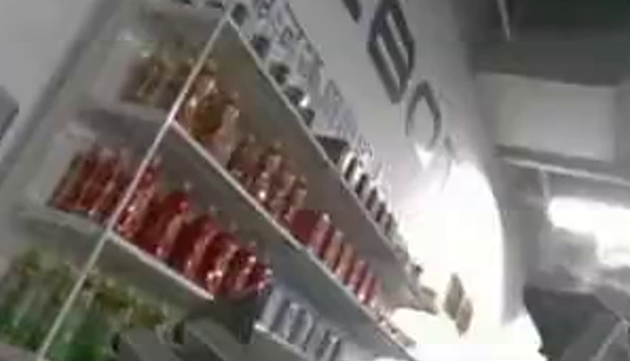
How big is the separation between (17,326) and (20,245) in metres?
0.193

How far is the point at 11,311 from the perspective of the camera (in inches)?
60.89

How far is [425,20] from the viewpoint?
3.596 meters

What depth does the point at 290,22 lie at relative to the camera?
8.144 ft

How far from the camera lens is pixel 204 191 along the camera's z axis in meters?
1.846

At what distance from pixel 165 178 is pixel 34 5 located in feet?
1.633

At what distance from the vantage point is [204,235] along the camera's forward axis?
1.895m

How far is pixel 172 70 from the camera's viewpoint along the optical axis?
5.630 ft

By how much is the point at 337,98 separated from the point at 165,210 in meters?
1.298

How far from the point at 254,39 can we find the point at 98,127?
1.442 feet

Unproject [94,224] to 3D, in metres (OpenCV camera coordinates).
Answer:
(-0.485, 0.096, 1.596)

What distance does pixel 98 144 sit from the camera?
1.731 meters

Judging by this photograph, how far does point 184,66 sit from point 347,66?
130.0cm

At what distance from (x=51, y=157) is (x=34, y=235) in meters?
0.180

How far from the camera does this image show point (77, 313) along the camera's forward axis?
1.595m

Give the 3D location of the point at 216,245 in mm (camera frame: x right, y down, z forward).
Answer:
(-264, 176, 1954)

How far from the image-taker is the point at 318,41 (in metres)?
2.675

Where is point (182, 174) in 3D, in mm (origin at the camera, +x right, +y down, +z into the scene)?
(-325, -18, 1774)
